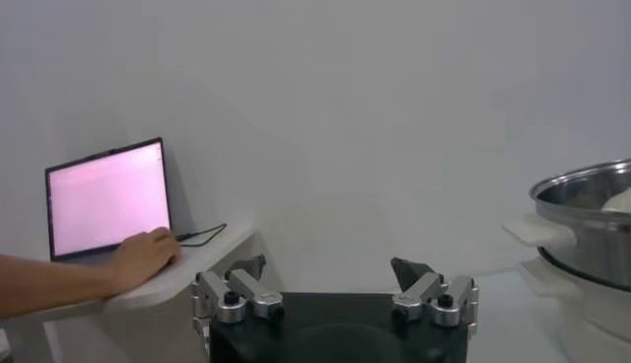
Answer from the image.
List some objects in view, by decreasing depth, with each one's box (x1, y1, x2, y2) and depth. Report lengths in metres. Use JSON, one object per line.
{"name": "laptop", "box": [45, 138, 172, 264], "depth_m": 0.777}
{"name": "stainless steel pot", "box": [504, 159, 631, 292], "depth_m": 0.330}
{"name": "white electric cooker", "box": [504, 160, 631, 363], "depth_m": 0.323}

